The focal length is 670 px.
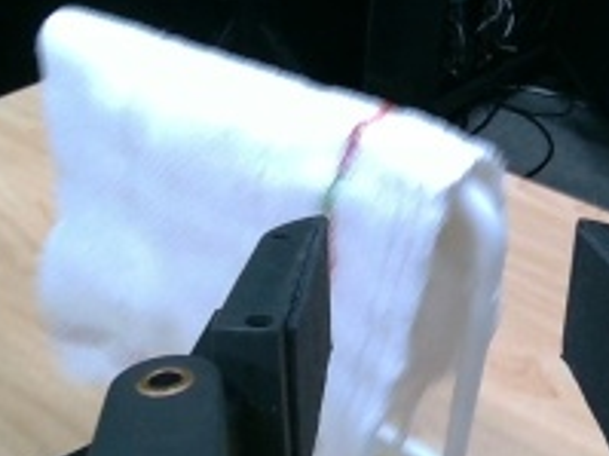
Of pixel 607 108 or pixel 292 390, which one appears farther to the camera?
pixel 607 108

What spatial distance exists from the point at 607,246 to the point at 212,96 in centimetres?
11.7

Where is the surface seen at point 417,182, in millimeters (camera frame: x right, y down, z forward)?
(26, -10, 148)

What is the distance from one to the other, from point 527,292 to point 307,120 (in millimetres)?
270

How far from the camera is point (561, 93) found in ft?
6.378

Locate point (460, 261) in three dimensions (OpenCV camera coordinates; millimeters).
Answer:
(38, 8, 157)

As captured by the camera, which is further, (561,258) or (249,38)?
(249,38)

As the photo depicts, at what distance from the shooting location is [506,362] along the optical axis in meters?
0.347

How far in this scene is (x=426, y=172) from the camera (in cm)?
14.8

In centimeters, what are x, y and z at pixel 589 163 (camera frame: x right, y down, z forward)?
(74.6, -16.9, 166.6)

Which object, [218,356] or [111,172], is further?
[111,172]

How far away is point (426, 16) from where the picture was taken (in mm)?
1533

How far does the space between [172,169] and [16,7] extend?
1.227 metres

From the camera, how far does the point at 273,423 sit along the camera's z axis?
0.076 metres

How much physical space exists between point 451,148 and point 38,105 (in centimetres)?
51.1

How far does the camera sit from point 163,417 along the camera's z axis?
0.213 feet

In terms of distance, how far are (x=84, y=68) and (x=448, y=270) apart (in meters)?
0.119

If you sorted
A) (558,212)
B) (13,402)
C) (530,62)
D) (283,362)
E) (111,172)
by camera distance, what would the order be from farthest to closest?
1. (530,62)
2. (558,212)
3. (13,402)
4. (111,172)
5. (283,362)

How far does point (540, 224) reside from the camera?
441 mm

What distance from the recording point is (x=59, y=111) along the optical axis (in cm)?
21.2

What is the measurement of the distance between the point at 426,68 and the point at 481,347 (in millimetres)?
1509

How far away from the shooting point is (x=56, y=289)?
0.760 feet

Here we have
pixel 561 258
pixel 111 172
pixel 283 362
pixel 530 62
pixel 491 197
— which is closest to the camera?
pixel 283 362
